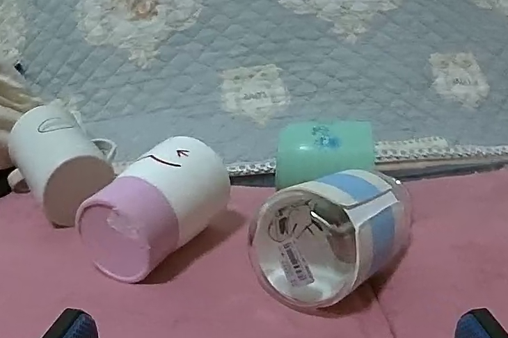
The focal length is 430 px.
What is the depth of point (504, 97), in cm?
55.4
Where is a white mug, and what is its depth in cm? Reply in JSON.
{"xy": [63, 165], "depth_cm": 32.1}
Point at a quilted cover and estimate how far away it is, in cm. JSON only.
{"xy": [214, 30], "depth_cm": 56.0}
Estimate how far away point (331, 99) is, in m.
0.554
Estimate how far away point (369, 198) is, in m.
0.273
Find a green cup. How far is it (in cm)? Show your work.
Pixel: (314, 149)
Opposite edges: (276, 158), (373, 138)
Apparent span = √((373 - 276)² + (158 - 138)²) = 99 px
Physical span ≈ 9.0 cm
Distance = focal length · physical span / apparent span = 430 · 9.0 / 99 = 39.1 cm
